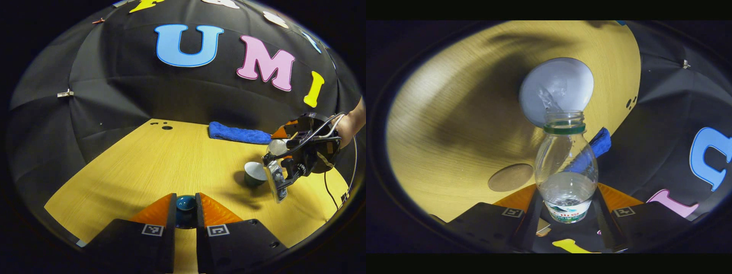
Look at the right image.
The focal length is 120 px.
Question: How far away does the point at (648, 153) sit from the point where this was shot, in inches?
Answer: 13.7 inches.

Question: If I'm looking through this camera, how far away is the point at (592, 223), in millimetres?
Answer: 320 millimetres.

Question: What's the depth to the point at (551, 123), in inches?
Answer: 3.7 inches.

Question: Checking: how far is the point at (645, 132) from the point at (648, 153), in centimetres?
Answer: 12.7 centimetres.

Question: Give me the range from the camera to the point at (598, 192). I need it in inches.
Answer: 4.2 inches.

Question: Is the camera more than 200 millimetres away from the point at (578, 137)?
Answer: No.

